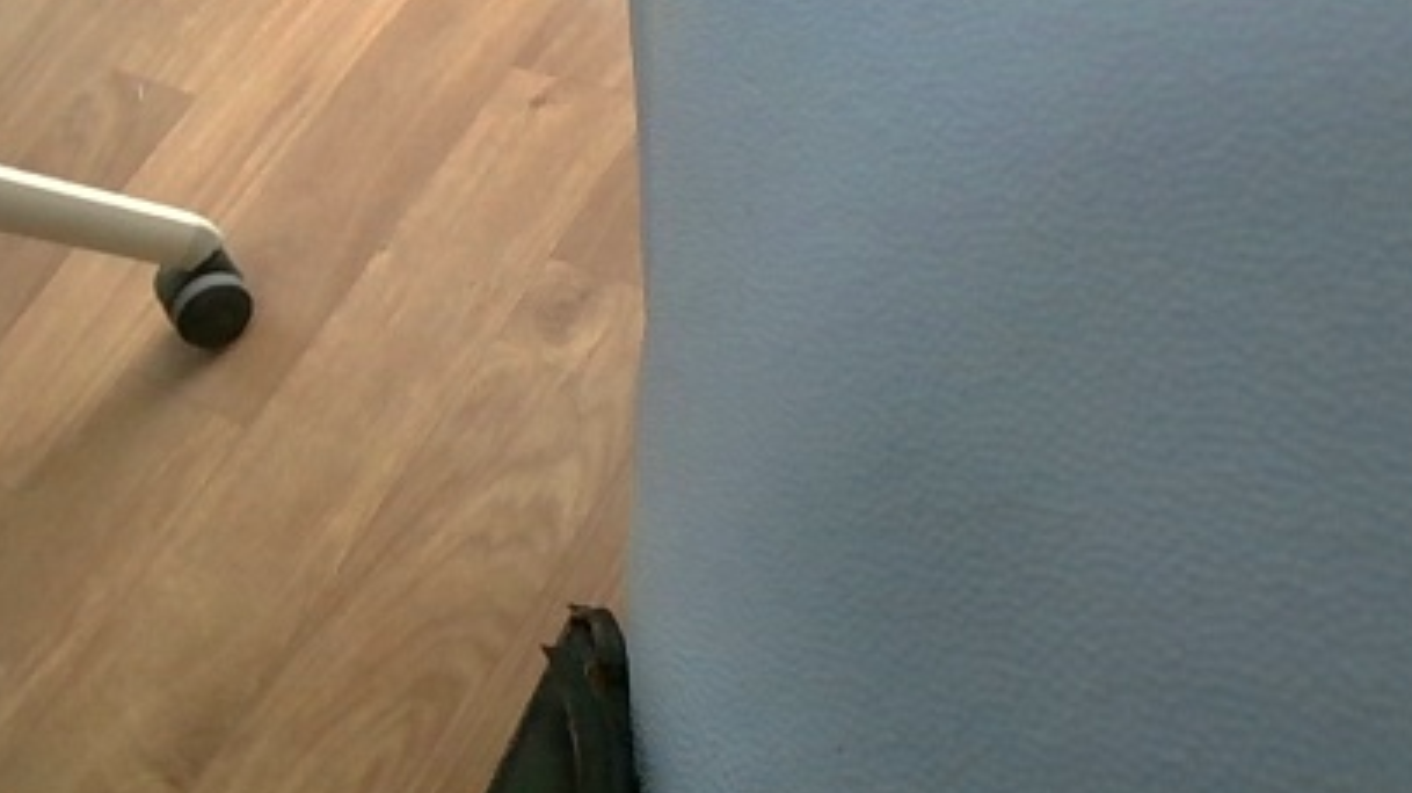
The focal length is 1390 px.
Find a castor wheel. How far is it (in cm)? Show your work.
Pixel: (206, 297)
Endpoints: (190, 268), (228, 343)
Size in pixels = sqrt((228 - 190)**2 + (343 - 268)**2) = 84 px
Real size ~ 5.1 cm
Distance = focal length * real size / size in pixels = 1390 * 5.1 / 84 = 84.4 cm
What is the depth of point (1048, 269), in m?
0.064
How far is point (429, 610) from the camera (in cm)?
70.9
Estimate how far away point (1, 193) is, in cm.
68.6
